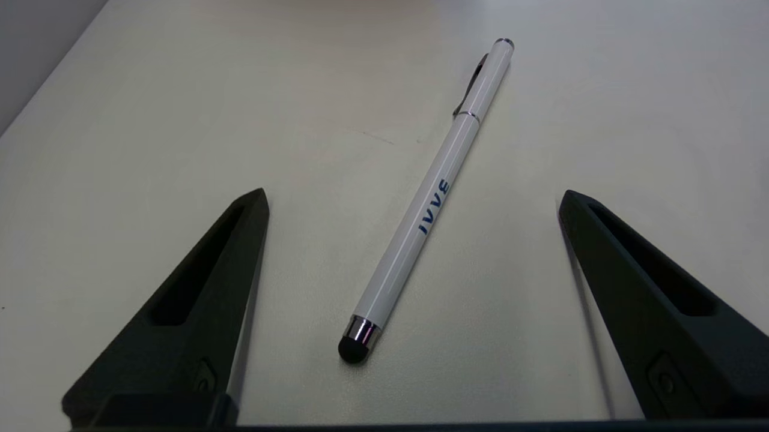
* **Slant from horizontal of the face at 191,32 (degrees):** 0
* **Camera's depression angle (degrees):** 60
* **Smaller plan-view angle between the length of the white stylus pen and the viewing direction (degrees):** 25
